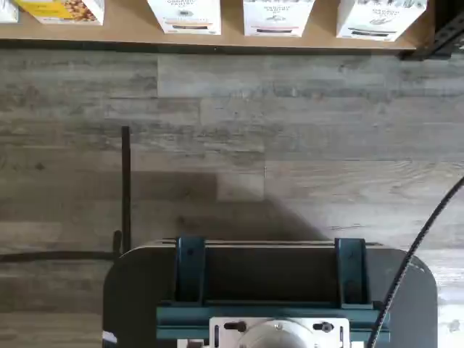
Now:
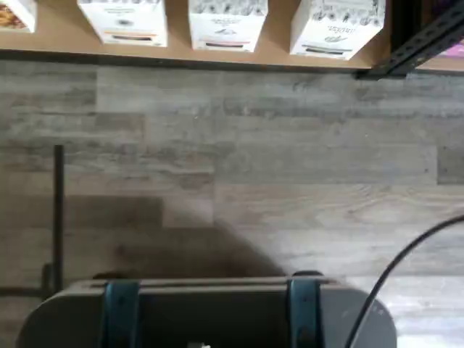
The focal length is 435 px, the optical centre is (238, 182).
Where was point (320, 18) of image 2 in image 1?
[365, 2]
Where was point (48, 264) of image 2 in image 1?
[118, 231]
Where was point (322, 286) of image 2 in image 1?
[367, 246]
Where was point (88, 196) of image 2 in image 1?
[151, 172]
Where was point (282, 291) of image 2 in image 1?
[330, 248]
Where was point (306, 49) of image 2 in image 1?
[352, 32]
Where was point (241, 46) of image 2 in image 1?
[290, 31]
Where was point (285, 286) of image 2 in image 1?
[333, 245]
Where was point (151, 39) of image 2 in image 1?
[207, 28]
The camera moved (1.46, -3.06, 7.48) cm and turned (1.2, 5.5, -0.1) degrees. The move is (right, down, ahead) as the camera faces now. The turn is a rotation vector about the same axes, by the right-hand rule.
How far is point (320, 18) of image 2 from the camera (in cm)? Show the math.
Same point in image 1: (365, 2)
Lens distortion: small
Without the rotation = (365, 2) rotated by (-1.2, -5.5, 0.1) degrees = (320, 17)
Parallax in y = 17 - 18 = -1 px, too small to triangulate
Depth by eye ~ 68.6 cm
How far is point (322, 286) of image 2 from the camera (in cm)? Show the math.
Same point in image 1: (367, 246)
Lens distortion: small
Without the rotation = (367, 246) rotated by (-1.2, -5.5, 0.1) degrees = (323, 254)
Parallax in y = 254 - 286 = -32 px
Pixels from centre = 254 - 182 = 72 px
Depth = (focal length * move down - pixels from centre * move ahead) / parallax = (435 * (-3.06) - 72 * 7.48) / (-32) = (-1331.1 - 538.56) / (-32) = -1869.66 / (-32) = 58.4 cm
